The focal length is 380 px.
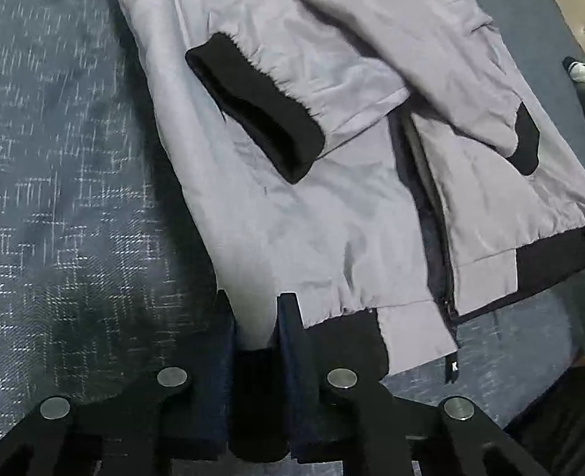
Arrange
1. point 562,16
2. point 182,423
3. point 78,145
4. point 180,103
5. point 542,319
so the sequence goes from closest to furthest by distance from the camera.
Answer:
1. point 182,423
2. point 180,103
3. point 78,145
4. point 542,319
5. point 562,16

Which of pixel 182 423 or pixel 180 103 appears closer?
pixel 182 423

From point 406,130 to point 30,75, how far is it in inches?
10.18

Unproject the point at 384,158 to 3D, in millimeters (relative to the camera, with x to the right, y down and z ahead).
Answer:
(66, -55, 264)

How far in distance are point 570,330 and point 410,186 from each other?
349 millimetres

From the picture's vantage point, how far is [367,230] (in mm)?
233

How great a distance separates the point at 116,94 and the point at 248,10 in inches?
4.29

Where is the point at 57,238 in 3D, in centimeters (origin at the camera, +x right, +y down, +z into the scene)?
(-12.0, 0.2, 17.1)

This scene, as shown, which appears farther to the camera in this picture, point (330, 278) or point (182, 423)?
point (330, 278)

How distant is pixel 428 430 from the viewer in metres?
0.069

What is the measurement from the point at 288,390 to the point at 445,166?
0.226 m

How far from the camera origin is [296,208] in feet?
0.696

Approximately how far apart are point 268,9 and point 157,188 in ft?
0.501

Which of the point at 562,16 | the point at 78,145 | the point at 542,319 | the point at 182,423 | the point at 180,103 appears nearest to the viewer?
the point at 182,423

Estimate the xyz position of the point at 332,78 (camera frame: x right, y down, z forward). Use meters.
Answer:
(0.028, -0.105, 0.241)

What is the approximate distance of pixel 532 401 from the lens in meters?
0.333

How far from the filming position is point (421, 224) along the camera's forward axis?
0.258 meters

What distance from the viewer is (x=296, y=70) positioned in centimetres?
23.1

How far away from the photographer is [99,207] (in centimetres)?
18.5

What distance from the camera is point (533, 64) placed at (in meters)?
0.580

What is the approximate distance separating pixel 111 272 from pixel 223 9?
18.3 centimetres

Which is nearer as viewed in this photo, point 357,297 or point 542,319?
point 357,297

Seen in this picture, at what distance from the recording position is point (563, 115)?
1.904 feet
